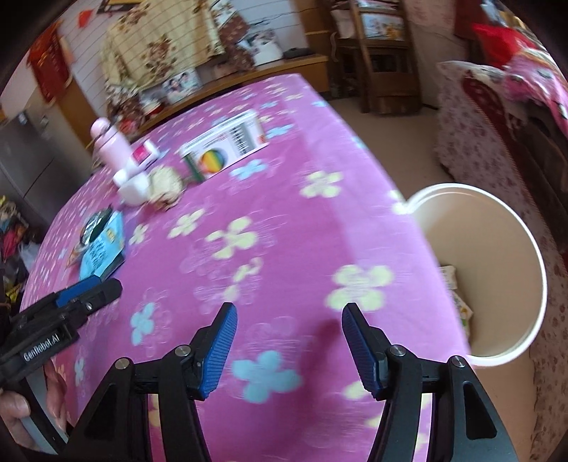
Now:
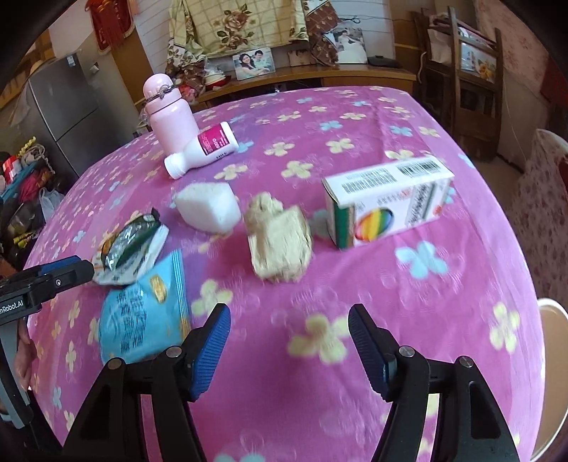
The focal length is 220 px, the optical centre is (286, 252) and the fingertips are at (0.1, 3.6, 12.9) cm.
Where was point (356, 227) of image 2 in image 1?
[200, 166]
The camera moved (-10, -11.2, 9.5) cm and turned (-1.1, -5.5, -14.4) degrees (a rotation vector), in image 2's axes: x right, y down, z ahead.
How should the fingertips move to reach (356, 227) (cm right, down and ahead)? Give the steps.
In image 1: (200, 166)
Lens distortion: too large to triangulate
Depth by eye ≈ 15.0 cm
Right of the camera ≈ 5.0 cm
Down from the camera ≈ -1.8 cm
From the fingertips = (right, down, depth) - fingertips = (5.0, -1.8, 15.0) - (0.1, 3.6, 12.9) = (4.9, -5.4, 2.1) cm
Between the fingers? no
